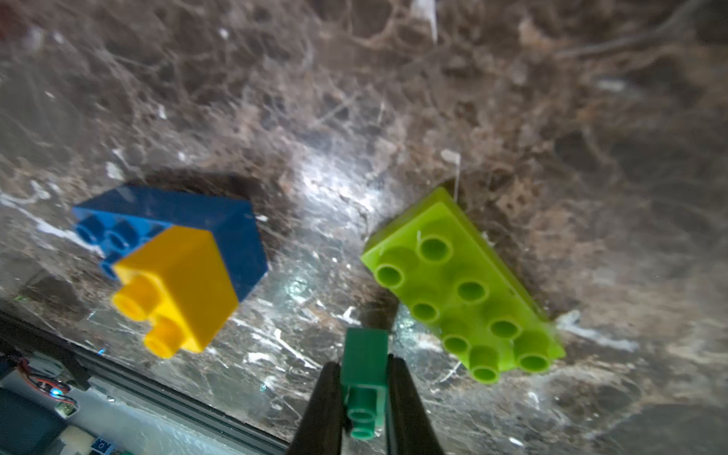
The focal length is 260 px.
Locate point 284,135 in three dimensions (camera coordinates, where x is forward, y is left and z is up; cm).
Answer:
(7.8, 2.4, 2.6)

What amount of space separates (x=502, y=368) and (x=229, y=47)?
4.91 inches

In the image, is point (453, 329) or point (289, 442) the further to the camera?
point (289, 442)

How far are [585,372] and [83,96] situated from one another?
205 mm

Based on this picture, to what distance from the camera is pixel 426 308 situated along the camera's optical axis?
0.082 meters

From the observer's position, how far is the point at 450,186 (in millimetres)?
73

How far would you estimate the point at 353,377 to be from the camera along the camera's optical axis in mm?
84

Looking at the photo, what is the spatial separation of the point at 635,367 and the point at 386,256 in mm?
94

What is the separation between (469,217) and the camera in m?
0.076

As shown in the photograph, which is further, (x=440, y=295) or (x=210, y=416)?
(x=210, y=416)

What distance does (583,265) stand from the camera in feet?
0.245

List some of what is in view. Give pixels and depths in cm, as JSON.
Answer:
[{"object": "lime brick", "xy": [463, 291], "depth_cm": 7.3}, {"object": "dark-green brick", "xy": [364, 351], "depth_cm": 9.0}]

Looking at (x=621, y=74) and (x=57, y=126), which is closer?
(x=621, y=74)

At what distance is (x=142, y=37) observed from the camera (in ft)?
0.246

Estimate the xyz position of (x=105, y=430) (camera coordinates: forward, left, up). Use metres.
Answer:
(0.443, 0.442, -0.323)

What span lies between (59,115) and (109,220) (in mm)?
46

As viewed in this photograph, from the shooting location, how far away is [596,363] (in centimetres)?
9.2

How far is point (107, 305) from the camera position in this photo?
0.597 feet
